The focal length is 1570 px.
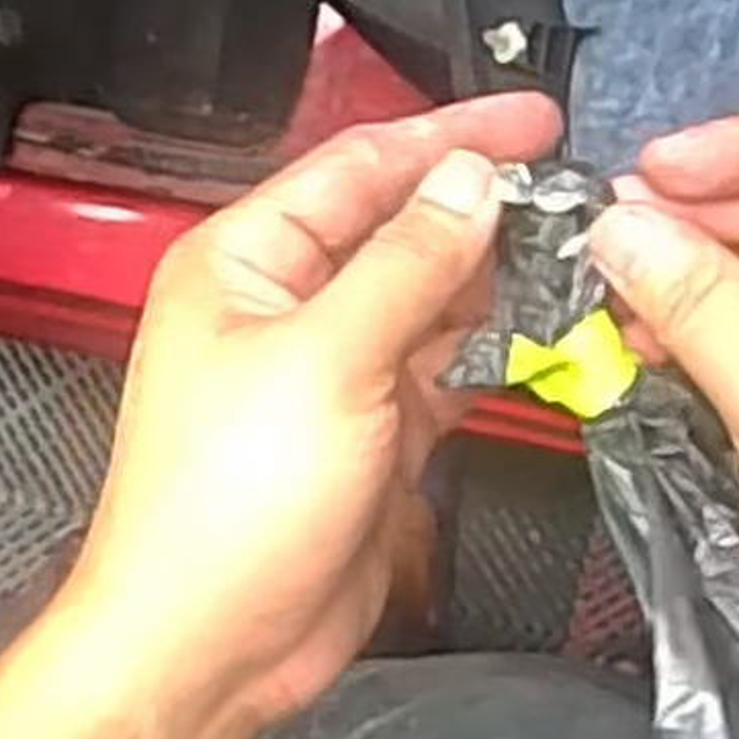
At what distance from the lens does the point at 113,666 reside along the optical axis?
326 mm

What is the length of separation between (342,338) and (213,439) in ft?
0.11

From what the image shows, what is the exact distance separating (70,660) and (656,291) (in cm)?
15.0

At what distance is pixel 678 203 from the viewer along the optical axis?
1.182 feet

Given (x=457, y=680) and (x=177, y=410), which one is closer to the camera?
(x=177, y=410)

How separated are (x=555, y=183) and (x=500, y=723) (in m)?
0.24

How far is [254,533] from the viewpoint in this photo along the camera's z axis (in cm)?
32.3

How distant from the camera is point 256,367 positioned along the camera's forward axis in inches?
12.95

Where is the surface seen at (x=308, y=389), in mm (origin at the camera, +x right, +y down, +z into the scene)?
(-13, 4, 325)

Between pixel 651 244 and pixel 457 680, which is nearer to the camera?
pixel 651 244

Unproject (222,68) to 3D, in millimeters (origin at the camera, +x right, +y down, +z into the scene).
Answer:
(-99, -200, 1063)

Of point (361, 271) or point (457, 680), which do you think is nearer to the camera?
point (361, 271)

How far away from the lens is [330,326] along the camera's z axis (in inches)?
12.90

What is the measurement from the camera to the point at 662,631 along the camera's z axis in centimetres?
33.0

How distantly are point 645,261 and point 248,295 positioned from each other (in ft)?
0.29

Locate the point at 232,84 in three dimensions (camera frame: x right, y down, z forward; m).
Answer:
(-0.092, -0.189, 1.066)

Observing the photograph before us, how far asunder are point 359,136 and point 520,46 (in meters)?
0.40

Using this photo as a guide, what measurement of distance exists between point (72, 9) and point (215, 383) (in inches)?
36.32

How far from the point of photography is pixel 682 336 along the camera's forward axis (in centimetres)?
34.3

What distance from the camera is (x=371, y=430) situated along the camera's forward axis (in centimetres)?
32.5

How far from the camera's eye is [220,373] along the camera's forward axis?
33.1cm
